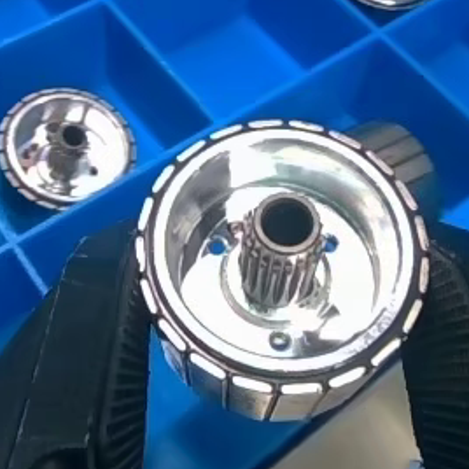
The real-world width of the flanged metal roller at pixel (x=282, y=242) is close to 3.5 centimeters.
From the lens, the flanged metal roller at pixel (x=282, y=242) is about 8.5 centimeters away.
